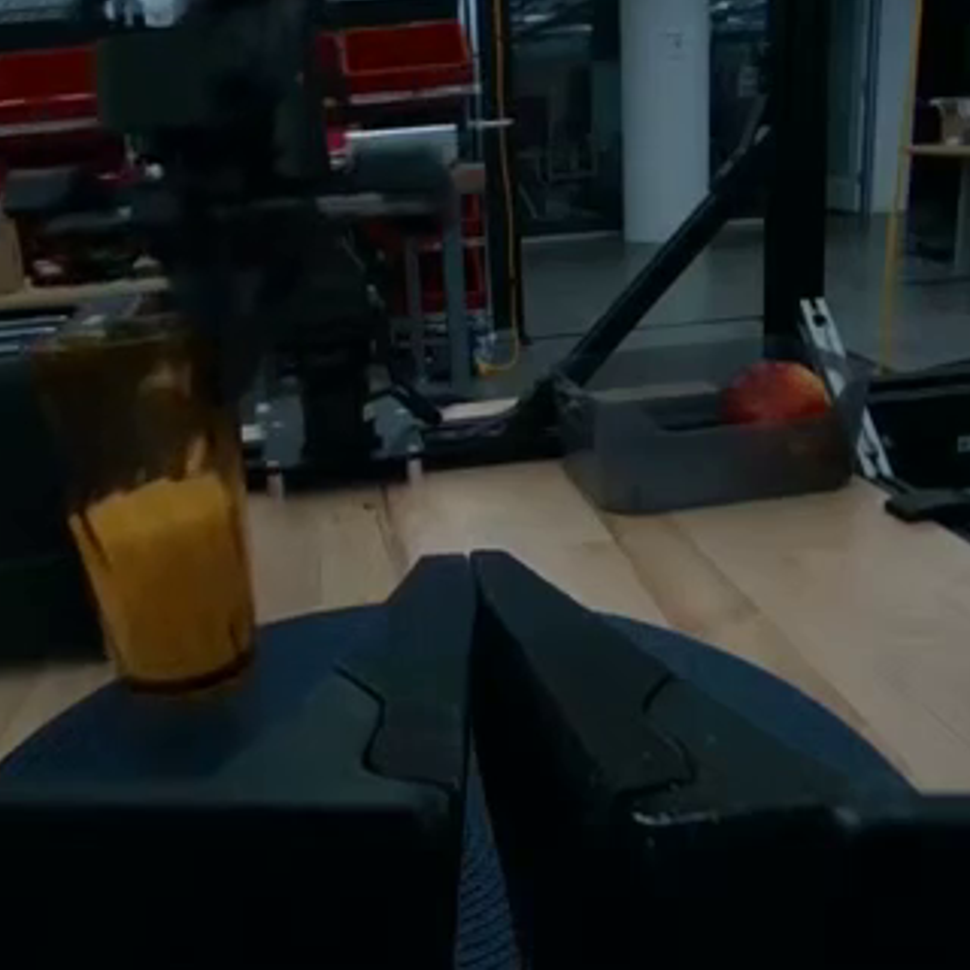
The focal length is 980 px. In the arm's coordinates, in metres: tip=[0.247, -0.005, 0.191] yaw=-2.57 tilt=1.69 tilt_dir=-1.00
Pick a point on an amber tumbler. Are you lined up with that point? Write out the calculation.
Amber tumbler: pixel (150, 438)
Where the gripper would land if lowered vertically: below the picture
Offset right in the picture ≈ -0.115 m
Offset up in the picture ≈ 0.280 m
Picture right, in the arm's axes = (cos(yaw), sin(yaw)) = (cos(-2.57), sin(-2.57)) = (-0.841, -0.541)
Picture up, in the arm's axes = (-sin(yaw), cos(yaw)) = (0.541, -0.841)
Move = offset right × picture right + offset up × picture up = -0.115 × (-0.841, -0.541) + 0.280 × (0.541, -0.841) = (0.248, -0.173) m
Goal = tip + move = (0.247, -0.005) + (0.248, -0.173) = (0.495, -0.178) m
Distance to move = √(0.248² + (-0.173)²) = 0.302 m
Lined up (within 0.02 m)? 0.302 ≥ 0.02, so no
